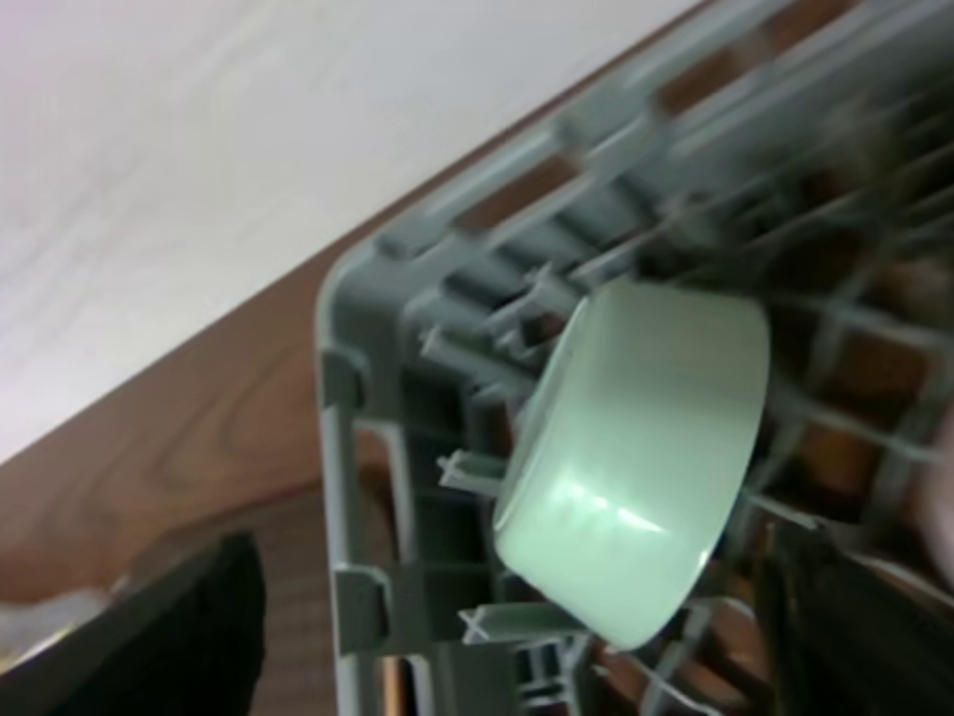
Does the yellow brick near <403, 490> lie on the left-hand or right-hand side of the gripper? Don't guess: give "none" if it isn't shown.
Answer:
none
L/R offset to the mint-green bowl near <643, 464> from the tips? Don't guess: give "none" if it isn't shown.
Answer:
Something like 0.040 m to the right.
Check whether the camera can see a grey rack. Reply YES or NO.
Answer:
YES
